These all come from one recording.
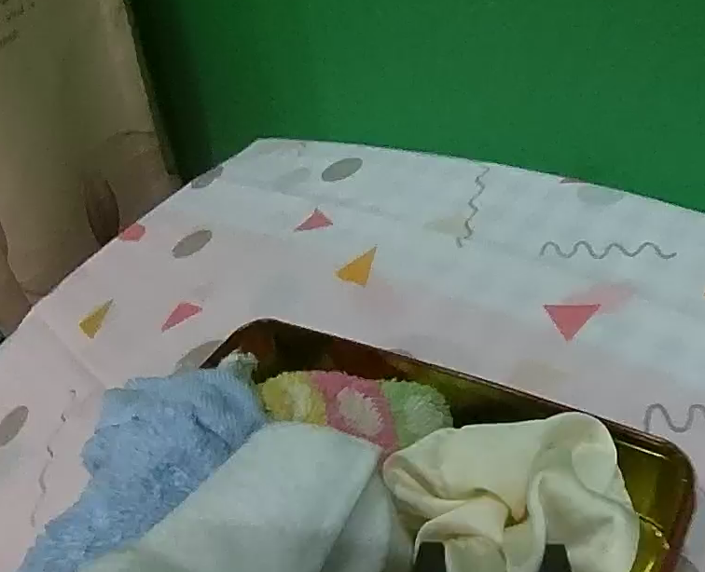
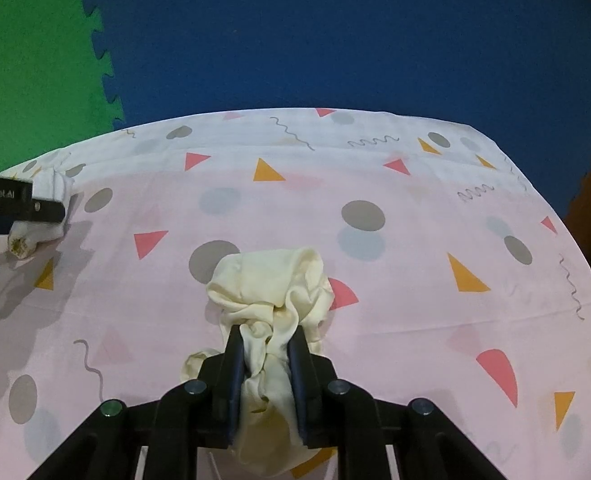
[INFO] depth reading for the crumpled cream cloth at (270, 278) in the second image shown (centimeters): 11.8
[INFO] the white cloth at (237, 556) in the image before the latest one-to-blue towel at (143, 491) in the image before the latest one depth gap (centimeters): 3.4
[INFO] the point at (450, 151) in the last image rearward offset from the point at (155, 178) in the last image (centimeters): 6.3
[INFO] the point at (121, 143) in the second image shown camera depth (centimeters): 27.9
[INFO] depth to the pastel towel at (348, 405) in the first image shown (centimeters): 16.7
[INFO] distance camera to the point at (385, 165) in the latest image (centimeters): 24.2
